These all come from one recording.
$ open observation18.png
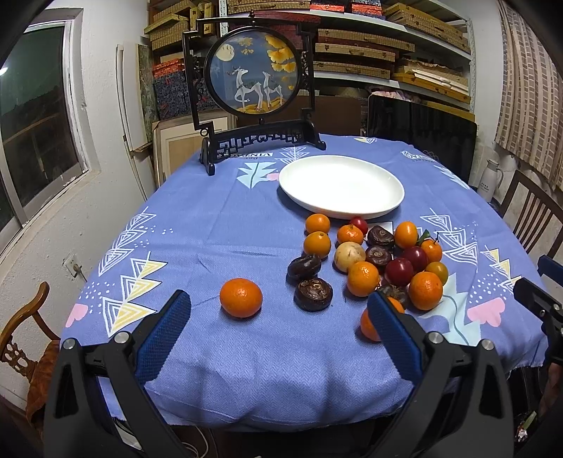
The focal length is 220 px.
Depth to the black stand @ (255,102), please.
567 mm
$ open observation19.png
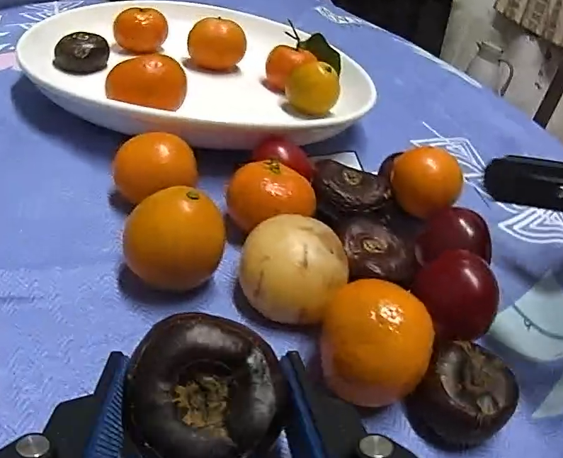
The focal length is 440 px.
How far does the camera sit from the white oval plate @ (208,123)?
198 mm
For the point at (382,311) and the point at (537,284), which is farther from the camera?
the point at (537,284)
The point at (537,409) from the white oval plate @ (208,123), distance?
196 mm
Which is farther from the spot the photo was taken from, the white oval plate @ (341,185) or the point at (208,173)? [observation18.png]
the point at (208,173)
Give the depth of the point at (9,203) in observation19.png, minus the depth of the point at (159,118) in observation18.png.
-1203 mm
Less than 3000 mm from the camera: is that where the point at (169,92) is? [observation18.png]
yep
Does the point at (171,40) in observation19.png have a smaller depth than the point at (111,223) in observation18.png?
yep
